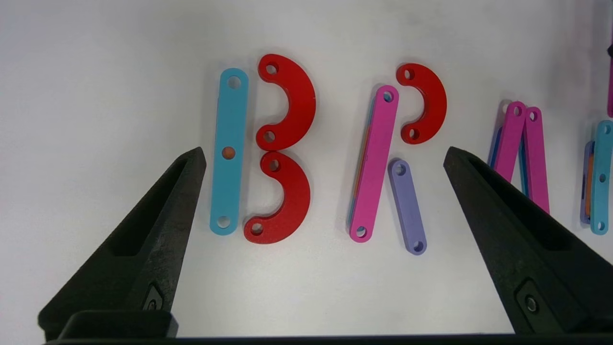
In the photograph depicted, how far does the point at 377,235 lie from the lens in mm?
270

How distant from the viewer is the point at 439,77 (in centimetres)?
27.5

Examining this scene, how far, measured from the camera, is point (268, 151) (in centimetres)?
23.8

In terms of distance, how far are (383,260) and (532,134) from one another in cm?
18.8

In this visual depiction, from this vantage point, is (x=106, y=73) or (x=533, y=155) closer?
(x=106, y=73)

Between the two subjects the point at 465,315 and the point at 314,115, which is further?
the point at 465,315

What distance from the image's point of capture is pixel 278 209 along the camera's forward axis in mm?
242

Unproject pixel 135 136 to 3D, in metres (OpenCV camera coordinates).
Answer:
(-0.119, -0.024, 0.217)

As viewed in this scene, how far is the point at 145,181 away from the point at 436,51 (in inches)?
10.35

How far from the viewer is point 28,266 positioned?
206 millimetres

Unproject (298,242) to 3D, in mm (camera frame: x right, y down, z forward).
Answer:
(-4, 59, 252)

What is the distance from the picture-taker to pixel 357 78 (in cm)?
25.6

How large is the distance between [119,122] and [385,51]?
0.704ft

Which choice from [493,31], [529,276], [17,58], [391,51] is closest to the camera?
[529,276]

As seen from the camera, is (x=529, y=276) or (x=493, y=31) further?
(x=493, y=31)

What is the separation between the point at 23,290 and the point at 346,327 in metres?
0.240

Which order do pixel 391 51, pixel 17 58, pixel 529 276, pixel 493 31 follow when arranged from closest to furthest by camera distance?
pixel 529 276
pixel 17 58
pixel 391 51
pixel 493 31

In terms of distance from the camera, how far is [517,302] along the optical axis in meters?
0.084

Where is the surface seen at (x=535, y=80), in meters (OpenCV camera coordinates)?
(0.230, -0.089, 0.303)

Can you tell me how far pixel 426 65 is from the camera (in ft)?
0.890

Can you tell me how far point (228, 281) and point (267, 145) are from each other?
110mm

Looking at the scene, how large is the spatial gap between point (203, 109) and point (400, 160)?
16.5 centimetres

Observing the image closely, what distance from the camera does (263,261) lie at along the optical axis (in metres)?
0.246
